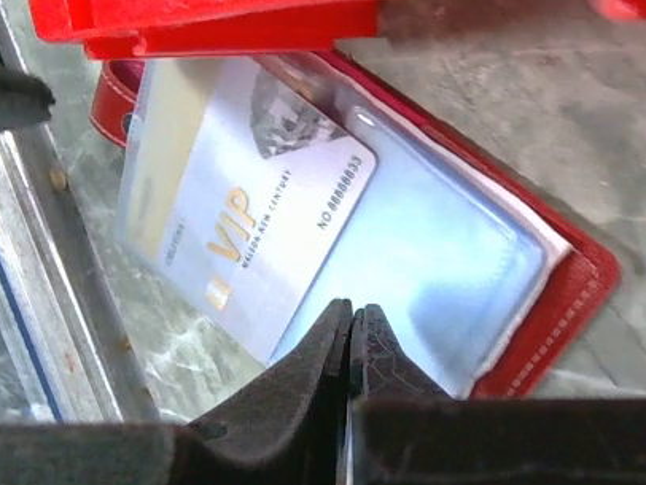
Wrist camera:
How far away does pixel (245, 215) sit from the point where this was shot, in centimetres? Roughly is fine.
around 18 cm
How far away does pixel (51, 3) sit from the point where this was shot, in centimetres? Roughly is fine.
around 11 cm
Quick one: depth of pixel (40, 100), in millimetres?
around 205 mm
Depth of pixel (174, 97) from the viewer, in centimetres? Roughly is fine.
around 19 cm
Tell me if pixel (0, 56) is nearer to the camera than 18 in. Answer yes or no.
yes
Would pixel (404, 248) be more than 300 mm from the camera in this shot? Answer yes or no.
no
